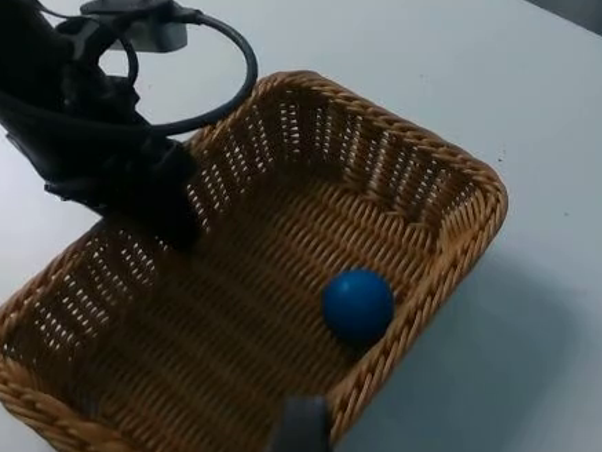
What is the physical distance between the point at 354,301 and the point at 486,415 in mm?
105

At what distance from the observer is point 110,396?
49.4 cm

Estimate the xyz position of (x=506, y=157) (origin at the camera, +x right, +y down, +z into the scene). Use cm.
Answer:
(15.0, -5.0, 62.0)

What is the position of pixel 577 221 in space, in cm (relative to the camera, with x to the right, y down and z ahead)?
(19.1, -0.3, 58.6)

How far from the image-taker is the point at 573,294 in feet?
1.804

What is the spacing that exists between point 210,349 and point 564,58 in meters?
0.380

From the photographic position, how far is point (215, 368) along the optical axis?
1.657ft

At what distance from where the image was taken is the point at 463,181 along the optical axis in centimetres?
53.4

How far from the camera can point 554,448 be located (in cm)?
48.7

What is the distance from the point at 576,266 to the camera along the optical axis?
56.3 cm

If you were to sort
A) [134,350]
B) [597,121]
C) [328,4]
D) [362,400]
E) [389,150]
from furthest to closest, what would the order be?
[328,4] → [597,121] → [389,150] → [134,350] → [362,400]

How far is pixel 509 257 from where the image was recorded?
56.8 centimetres

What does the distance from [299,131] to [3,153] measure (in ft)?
0.731

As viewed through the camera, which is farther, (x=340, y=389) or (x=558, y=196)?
(x=558, y=196)

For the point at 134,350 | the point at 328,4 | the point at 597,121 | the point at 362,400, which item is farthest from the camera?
the point at 328,4

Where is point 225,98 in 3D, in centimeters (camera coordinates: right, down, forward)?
(-5.9, -10.0, 65.8)

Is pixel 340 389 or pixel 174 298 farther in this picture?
pixel 174 298

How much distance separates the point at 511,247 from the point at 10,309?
1.062ft

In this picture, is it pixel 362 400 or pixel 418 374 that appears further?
pixel 418 374

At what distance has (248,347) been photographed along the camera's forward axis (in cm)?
51.3

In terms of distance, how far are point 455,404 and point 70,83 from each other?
0.936 feet

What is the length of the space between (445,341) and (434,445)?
0.230ft

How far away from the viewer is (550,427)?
1.624 ft
